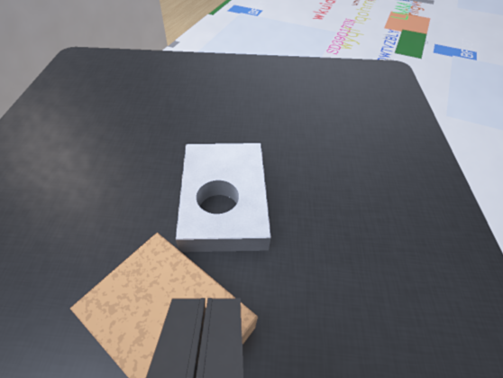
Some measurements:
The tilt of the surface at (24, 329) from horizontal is 0°.
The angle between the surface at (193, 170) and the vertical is 90°.
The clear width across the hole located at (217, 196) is 30 mm.
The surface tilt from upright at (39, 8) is 0°.
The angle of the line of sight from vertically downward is 39°.
